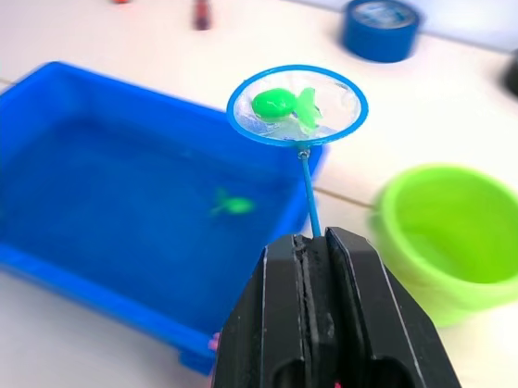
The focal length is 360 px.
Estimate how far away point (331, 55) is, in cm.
52.4
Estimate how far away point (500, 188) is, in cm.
26.5
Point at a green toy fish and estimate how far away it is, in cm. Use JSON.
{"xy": [274, 104], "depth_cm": 20.6}
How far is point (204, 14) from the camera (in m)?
0.53
